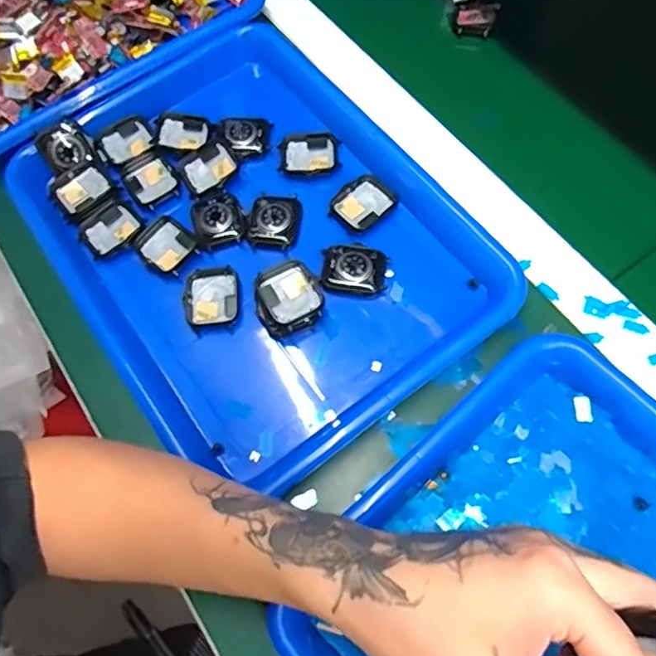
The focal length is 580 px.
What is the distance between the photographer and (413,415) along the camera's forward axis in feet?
1.242

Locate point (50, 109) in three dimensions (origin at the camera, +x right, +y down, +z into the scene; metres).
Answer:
(-0.220, -0.173, 0.447)

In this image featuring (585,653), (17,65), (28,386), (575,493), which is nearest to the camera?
(585,653)

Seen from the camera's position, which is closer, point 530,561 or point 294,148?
point 530,561

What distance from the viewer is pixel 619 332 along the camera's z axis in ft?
1.268

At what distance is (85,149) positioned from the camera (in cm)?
44.2

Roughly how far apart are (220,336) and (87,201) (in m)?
0.153

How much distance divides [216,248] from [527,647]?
0.311 meters

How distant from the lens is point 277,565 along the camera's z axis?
24.7 centimetres

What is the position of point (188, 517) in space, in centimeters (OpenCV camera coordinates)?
(-6.7, 9.0, 27.5)

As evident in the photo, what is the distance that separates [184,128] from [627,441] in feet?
1.276

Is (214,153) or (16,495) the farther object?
(214,153)

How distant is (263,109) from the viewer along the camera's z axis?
48.6 centimetres

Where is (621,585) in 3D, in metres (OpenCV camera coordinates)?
(0.113, 0.099, 0.228)

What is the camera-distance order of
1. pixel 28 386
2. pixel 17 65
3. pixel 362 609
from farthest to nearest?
pixel 28 386, pixel 17 65, pixel 362 609

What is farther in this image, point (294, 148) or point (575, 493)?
point (294, 148)

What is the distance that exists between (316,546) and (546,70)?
1710 millimetres

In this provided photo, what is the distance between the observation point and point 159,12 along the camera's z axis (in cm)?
47.7

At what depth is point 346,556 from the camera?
0.791 feet

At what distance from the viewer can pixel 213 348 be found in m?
0.396

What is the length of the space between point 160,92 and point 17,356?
32.5 cm

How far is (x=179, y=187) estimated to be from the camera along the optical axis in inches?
17.29

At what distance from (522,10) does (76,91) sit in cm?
150.9
